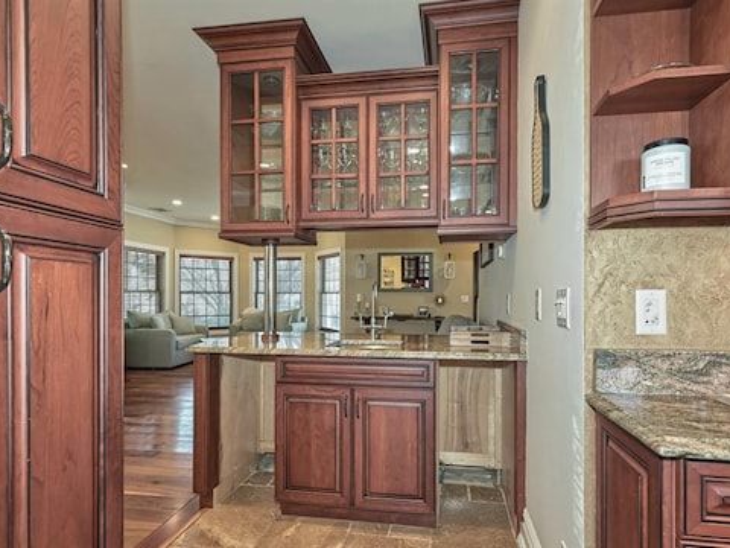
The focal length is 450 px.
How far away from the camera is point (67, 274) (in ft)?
3.15

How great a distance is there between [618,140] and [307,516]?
2244 mm

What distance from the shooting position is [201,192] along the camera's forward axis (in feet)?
21.5

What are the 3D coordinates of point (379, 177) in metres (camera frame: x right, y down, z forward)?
(0.09, -0.56, 2.61)

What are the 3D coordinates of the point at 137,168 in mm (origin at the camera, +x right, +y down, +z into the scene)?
(-2591, -1210, 5293)

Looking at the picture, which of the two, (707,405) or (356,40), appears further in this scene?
(356,40)

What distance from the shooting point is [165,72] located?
9.93 ft

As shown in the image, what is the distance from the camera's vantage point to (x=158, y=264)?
28.3 feet

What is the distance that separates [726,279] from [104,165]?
5.27ft

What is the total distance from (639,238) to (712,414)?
47cm

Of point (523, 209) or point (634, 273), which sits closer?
point (634, 273)

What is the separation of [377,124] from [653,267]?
69.8 inches

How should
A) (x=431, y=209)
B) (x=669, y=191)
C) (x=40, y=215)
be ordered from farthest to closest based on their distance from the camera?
(x=431, y=209) > (x=669, y=191) > (x=40, y=215)

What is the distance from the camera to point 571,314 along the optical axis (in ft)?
4.41

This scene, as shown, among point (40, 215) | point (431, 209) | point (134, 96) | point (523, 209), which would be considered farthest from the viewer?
point (134, 96)

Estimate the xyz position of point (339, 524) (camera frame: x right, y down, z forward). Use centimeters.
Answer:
(-12, 128, 232)

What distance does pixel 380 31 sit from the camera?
2.52 m

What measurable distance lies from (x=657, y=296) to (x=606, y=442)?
0.42 meters

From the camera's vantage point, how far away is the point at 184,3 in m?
2.30

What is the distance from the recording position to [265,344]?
256 cm

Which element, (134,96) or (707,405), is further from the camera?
(134,96)

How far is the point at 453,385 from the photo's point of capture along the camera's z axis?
282cm

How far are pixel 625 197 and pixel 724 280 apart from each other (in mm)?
420
